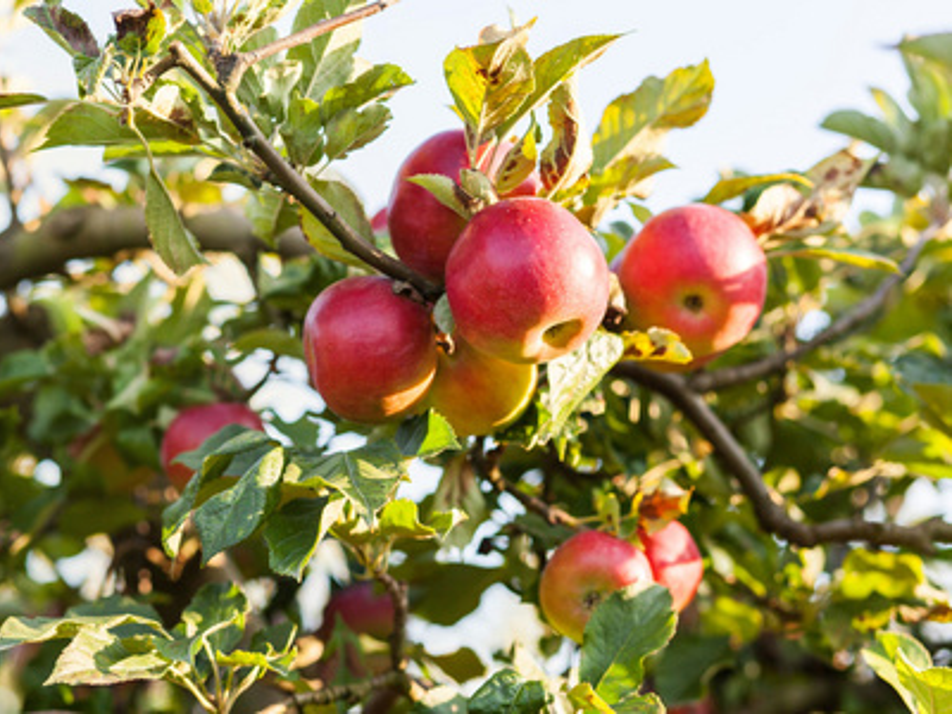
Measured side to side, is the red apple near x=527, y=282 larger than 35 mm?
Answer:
yes
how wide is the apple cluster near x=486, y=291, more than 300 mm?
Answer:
no
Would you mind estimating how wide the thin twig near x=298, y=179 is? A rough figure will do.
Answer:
about 10 mm
